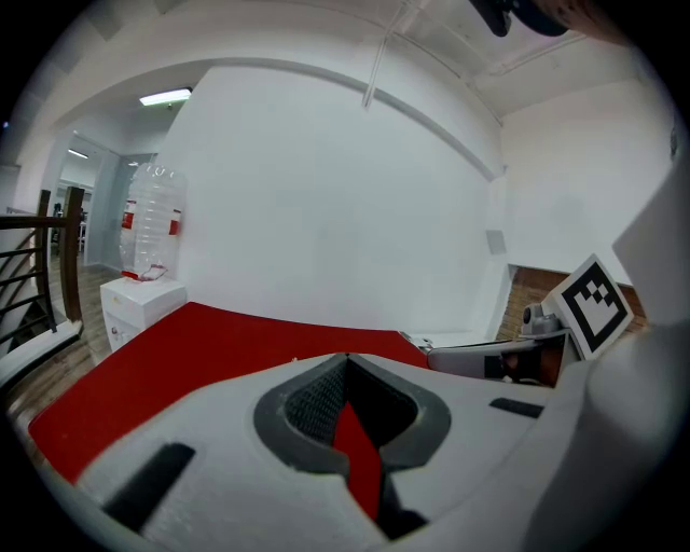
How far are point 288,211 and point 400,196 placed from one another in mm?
602

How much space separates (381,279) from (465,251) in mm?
743

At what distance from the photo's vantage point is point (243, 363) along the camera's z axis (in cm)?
40.7

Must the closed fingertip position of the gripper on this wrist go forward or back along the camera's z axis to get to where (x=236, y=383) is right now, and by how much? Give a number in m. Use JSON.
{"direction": "back", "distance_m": 0.053}

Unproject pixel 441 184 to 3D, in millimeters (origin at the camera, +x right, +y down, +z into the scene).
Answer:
(635, -597, 900)

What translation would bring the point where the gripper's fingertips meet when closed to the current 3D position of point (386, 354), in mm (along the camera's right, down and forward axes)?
(177, 299, 562)

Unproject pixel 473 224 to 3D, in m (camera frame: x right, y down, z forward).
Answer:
(0.997, -0.393, 1.039)

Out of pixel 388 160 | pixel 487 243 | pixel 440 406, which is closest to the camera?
pixel 440 406

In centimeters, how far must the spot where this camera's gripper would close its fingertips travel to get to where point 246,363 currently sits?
48.2

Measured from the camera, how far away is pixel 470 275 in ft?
3.609

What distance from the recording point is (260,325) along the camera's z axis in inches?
25.68

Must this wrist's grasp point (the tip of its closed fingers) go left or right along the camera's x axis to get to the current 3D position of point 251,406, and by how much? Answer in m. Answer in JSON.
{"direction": "left", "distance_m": 0.041}

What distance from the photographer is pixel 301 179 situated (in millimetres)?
678

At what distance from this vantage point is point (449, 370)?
125 mm

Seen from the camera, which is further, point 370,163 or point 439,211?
point 439,211

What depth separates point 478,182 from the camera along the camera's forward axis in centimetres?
100.8

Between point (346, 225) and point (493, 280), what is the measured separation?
52.10 inches

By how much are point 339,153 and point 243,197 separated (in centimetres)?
50.7

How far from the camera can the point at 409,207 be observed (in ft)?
2.804

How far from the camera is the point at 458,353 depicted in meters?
0.121

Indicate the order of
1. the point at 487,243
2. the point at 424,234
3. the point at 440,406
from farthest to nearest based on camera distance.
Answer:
the point at 487,243
the point at 424,234
the point at 440,406

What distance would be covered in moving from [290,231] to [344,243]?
0.260 metres

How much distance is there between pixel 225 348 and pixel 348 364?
0.552 meters

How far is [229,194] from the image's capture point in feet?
1.958

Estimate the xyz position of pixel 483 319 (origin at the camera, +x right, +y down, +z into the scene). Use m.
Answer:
(1.183, 0.380, 1.120)

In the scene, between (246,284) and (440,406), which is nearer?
(440,406)

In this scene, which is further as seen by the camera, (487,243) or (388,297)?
(487,243)
